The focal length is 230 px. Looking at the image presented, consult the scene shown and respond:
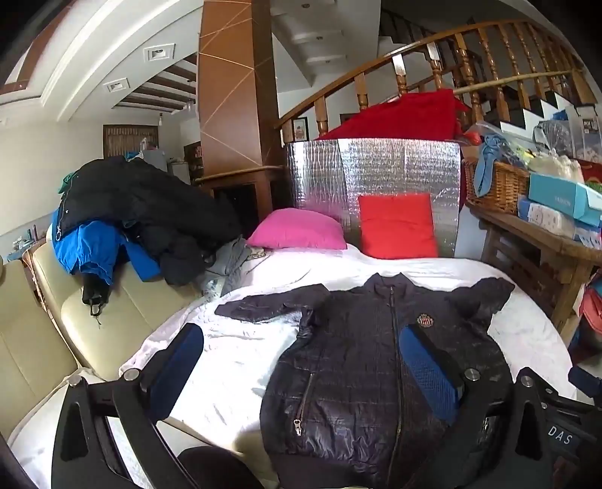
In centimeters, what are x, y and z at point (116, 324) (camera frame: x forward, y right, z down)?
(46.6, -50.3, 18.5)

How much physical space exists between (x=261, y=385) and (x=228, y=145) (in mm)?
1034

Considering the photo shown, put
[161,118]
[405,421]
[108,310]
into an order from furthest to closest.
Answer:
1. [161,118]
2. [108,310]
3. [405,421]

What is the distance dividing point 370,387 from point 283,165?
1.120 metres

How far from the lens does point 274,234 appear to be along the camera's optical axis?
0.832 m

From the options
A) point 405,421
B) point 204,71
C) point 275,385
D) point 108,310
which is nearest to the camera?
point 405,421

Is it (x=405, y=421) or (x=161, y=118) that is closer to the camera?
(x=405, y=421)

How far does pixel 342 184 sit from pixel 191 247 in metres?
0.789

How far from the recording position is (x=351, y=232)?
3.924 ft

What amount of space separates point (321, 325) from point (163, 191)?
2.144 ft

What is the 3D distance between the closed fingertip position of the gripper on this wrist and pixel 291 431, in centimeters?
27.9

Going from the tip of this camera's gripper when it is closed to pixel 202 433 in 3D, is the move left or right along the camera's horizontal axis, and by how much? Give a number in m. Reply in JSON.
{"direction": "left", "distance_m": 0.171}

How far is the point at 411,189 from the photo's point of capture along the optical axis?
40.57 inches

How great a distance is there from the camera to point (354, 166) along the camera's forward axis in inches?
42.23

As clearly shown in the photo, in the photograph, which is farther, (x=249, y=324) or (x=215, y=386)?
(x=249, y=324)

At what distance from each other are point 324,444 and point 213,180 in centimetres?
116.1

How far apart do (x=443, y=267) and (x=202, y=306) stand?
0.863 meters

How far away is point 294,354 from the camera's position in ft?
1.446

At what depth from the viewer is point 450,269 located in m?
0.717

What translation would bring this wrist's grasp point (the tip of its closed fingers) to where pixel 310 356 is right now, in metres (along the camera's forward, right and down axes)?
(0.304, 0.020, 0.163)

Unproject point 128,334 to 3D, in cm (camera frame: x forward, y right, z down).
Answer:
(49.2, -48.1, 21.6)

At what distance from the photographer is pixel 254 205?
1.090 m

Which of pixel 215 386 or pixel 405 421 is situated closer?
pixel 405 421

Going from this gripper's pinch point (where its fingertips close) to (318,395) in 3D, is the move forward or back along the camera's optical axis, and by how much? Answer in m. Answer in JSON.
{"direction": "forward", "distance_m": 0.213}

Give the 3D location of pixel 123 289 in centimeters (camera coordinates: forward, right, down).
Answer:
(52.9, -51.6, 9.4)

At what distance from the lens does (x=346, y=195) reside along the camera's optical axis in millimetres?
1149

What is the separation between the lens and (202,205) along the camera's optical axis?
0.816m
